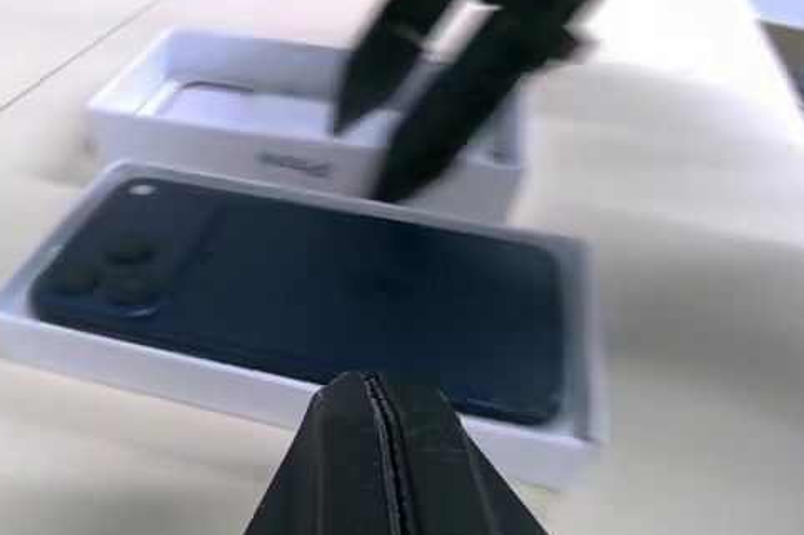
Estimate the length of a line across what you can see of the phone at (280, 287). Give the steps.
Actual span ≈ 15.3 cm
Edges: (65, 246), (563, 341)
Apparent span = sqrt((563 - 65)^2 + (341 - 246)^2) = 507 px
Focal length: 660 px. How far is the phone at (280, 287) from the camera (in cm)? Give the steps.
Distance from the camera = focal length * actual span / apparent span = 660 * 15.3 / 507 = 19.9 cm
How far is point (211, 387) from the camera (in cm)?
18.1
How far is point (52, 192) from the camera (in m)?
0.265
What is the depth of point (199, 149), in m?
0.271
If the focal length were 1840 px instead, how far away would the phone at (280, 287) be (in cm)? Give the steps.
Distance from the camera = focal length * actual span / apparent span = 1840 * 15.3 / 507 = 55.5 cm
